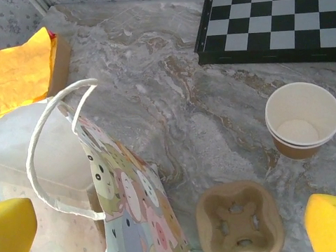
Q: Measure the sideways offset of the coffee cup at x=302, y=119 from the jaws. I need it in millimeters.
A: 208 mm right
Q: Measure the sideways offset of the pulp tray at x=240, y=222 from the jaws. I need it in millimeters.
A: 106 mm right
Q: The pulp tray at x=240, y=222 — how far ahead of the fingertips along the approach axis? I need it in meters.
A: 0.217 m
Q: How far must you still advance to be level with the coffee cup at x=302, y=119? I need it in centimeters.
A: 30.2 cm
